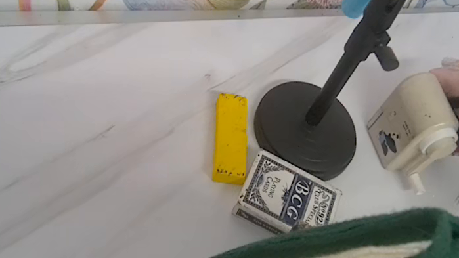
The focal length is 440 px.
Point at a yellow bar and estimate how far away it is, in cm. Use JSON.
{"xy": [233, 106], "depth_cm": 44.1}
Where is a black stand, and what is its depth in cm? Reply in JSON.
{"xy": [303, 123], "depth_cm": 45.2}
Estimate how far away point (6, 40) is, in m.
0.422
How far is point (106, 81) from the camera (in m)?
0.430
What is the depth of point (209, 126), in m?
0.438
